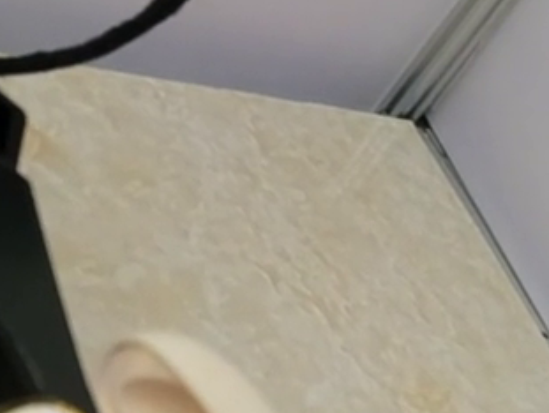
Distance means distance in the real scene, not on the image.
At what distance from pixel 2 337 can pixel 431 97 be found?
2.679ft

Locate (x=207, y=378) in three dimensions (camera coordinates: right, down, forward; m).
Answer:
(-0.008, 0.021, 0.110)

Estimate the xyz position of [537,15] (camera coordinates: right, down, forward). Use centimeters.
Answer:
(24.5, -17.6, 80.9)

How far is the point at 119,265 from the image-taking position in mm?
548

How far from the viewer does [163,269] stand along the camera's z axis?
0.566 metres

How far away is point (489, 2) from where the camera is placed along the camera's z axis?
2.742 ft

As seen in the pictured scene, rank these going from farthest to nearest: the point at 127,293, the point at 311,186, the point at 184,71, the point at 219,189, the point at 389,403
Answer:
the point at 184,71
the point at 311,186
the point at 219,189
the point at 389,403
the point at 127,293

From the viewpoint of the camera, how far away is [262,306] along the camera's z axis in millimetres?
589

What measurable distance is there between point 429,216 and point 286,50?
0.201m

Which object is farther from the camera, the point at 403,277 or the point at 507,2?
the point at 507,2

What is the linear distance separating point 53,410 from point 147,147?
535 millimetres

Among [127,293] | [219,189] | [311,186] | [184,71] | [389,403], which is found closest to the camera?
[127,293]

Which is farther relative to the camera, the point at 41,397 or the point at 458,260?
the point at 458,260

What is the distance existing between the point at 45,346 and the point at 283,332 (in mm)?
455

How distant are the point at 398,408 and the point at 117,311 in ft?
0.646

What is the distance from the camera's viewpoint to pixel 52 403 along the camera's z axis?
116 millimetres

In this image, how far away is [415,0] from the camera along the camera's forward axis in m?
0.832

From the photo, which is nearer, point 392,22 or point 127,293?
point 127,293

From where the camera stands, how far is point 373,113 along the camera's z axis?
847mm

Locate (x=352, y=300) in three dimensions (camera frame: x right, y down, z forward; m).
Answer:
(0.055, 0.067, 0.639)

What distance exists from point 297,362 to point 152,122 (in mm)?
215

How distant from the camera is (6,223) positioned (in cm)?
14.3

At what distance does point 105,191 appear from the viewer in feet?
1.926
